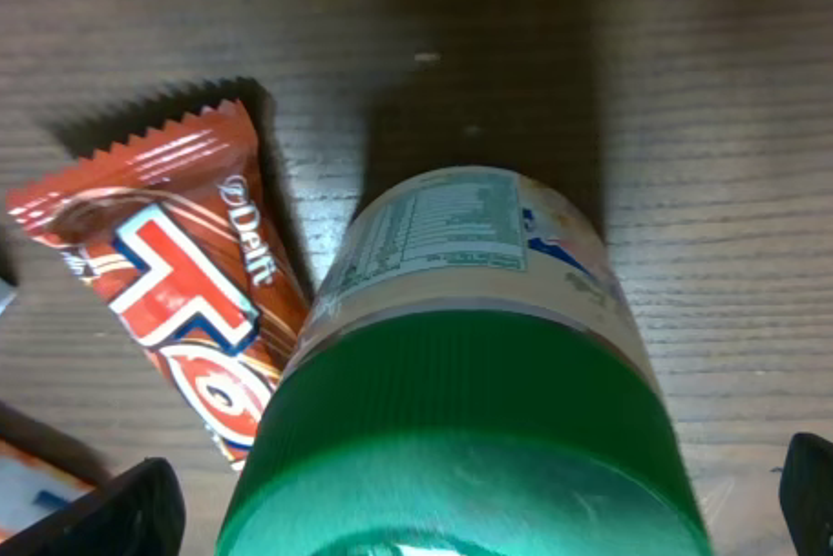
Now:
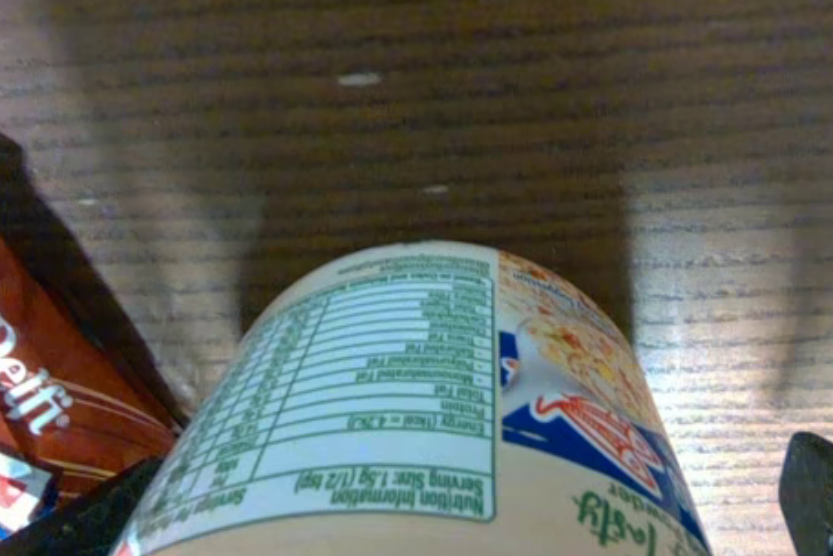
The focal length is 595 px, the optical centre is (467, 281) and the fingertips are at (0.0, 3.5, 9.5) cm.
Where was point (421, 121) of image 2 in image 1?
[464, 85]
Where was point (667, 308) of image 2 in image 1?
[623, 215]
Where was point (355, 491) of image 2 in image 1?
[459, 260]
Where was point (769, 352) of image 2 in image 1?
[693, 250]
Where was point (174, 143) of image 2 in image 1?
[319, 96]
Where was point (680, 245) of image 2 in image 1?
[631, 172]
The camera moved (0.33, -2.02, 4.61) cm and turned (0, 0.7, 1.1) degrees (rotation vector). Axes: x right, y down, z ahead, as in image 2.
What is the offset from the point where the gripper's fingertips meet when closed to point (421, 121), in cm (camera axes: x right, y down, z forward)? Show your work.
In image 1: (464, 85)
Lens distortion: small
Without the rotation = (464, 85) rotated by (0, -0.7, -1.1) degrees = (453, 85)
Parallax in y = 85 - 121 = -36 px
Pixels from centre = 85 - 281 = -196 px
Depth = (focal length * move down - pixels from centre * move ahead) / parallax = (595 * (-2.02) - (-196) * 4.61) / (-36) = (-1201.9 - (-903.56)) / (-36) = -298.34 / (-36) = 8.3 cm
Right of the camera = (x - centre x) * depth / focal length = (421 - 467) * 8.3 / 595 = -0.6 cm
Down from the camera = (y - centre y) * depth / focal length = (121 - 281) * 8.3 / 595 = -2.2 cm
Offset = (right, down, depth) - fingertips = (-0.6, -2.2, 8.3) - (0.0, 3.5, 9.5) = (-0.6, -5.7, -1.2) cm
Between the fingers? no
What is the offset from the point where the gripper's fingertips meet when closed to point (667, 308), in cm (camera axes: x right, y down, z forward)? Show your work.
In image 1: (623, 215)
Lens distortion: small
Without the rotation = (623, 215) rotated by (0, -0.7, -1.1) degrees = (614, 212)
Parallax in y = 212 - 308 = -96 px
Pixels from centre = 212 - 281 = -69 px
Depth = (focal length * move down - pixels from centre * move ahead) / parallax = (595 * (-2.02) - (-69) * 4.61) / (-96) = (-1201.9 - (-318.09)) / (-96) = -883.81 / (-96) = 9.2 cm
Right of the camera = (x - centre x) * depth / focal length = (667 - 467) * 9.2 / 595 = 3.1 cm
Down from the camera = (y - centre y) * depth / focal length = (308 - 281) * 9.2 / 595 = 0.4 cm
Offset = (right, down, depth) - fingertips = (3.1, 0.4, 9.2) - (0.0, 3.5, 9.5) = (3.1, -3.1, -0.3) cm
Between the fingers? no
